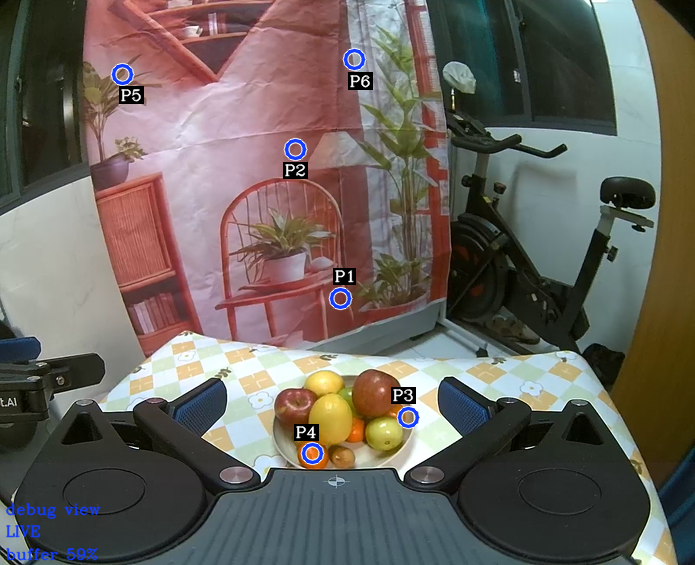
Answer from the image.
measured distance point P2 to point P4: 84.4 cm
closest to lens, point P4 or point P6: point P4
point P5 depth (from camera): 57.8 cm
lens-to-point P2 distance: 89.7 cm
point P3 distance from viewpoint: 41.3 cm
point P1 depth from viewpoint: 115.7 cm
